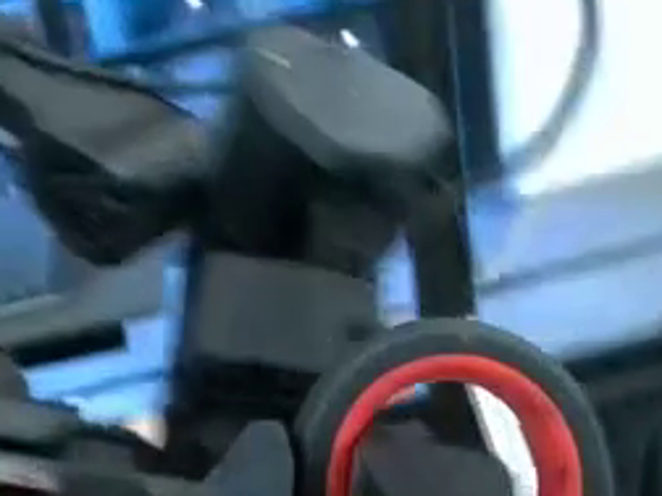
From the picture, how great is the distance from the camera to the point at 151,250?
0.341m

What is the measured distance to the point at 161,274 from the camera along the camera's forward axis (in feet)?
3.061

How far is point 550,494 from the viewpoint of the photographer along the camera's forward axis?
100 mm

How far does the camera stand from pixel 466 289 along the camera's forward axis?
0.612m

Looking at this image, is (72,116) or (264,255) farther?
(72,116)

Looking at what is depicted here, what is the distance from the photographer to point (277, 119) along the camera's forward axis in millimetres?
289

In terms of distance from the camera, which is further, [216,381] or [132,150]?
[132,150]

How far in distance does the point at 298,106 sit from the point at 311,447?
0.670 feet

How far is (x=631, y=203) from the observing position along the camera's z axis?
11.084 feet

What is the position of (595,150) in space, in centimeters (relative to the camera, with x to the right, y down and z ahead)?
(101.2, -37.1, 353.7)

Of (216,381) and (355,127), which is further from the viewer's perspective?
(355,127)

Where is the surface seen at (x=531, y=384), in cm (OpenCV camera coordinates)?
(2.3, 1.6, 10.2)

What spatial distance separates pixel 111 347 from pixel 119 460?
2.098ft

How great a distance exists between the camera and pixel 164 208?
0.331 meters

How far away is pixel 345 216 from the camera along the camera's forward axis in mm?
293

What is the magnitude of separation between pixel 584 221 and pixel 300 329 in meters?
3.168

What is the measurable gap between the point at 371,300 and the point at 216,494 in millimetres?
194

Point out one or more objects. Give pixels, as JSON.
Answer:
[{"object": "scissors", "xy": [600, 481]}]
